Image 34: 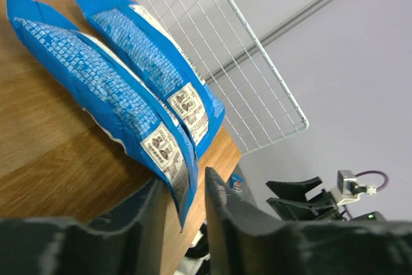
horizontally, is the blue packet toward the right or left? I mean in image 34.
left
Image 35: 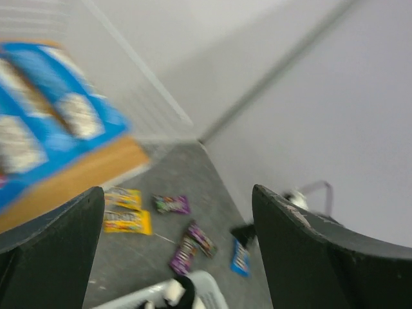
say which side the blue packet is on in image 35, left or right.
left
